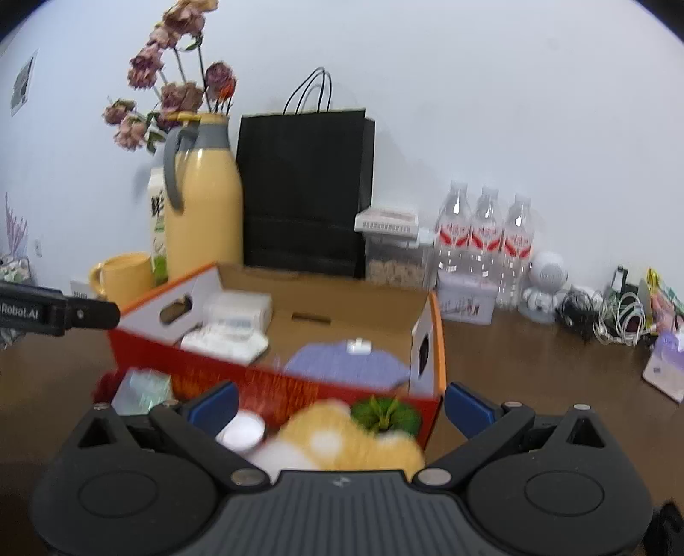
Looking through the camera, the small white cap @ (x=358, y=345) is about 35.0 cm away.
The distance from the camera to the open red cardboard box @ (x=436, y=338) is 28.8 cm.
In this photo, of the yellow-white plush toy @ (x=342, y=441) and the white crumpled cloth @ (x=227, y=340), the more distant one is the white crumpled cloth.
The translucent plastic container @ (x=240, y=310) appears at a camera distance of 38.6 cm.
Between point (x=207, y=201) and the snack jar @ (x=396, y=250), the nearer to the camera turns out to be point (x=207, y=201).
